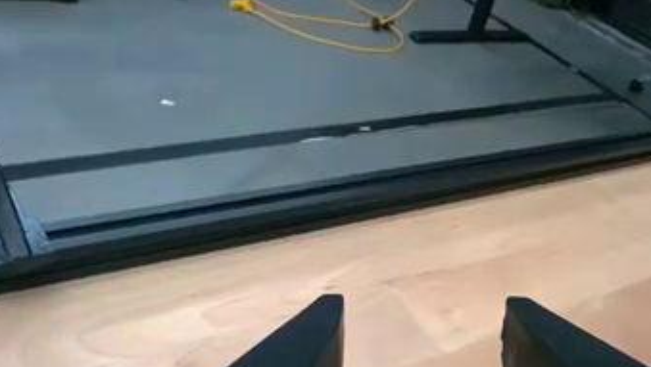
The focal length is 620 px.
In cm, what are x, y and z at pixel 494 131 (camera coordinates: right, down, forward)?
(64.7, -19.7, 235.1)

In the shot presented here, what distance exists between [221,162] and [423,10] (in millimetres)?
1896

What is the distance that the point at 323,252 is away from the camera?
0.33 meters

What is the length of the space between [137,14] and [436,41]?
1365 mm

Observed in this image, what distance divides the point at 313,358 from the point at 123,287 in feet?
0.75

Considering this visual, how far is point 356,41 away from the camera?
2803 mm

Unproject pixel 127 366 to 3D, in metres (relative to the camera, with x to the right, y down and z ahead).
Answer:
(-0.080, 0.074, 0.253)

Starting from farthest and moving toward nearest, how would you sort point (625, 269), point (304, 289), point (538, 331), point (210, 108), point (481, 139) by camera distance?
point (481, 139), point (210, 108), point (625, 269), point (304, 289), point (538, 331)

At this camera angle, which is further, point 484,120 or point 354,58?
point 354,58

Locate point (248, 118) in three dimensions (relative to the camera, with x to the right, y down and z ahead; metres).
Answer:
(-0.250, -0.214, 2.086)

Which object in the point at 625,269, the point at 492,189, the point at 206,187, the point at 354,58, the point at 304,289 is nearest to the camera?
the point at 304,289

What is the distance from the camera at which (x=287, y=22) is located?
2.81 meters

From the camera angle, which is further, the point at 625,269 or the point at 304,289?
the point at 625,269

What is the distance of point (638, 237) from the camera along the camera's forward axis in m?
0.40

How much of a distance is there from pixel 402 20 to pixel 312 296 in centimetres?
298.4

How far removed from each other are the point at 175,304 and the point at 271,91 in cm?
202.2

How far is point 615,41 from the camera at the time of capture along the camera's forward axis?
3.53 meters

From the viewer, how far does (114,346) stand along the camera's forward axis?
0.26m

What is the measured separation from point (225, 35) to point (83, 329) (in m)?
2.44

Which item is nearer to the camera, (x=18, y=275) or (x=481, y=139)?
(x=18, y=275)

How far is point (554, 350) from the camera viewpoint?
8.0cm

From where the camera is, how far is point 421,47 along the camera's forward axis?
2900mm

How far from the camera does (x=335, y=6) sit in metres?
3.09
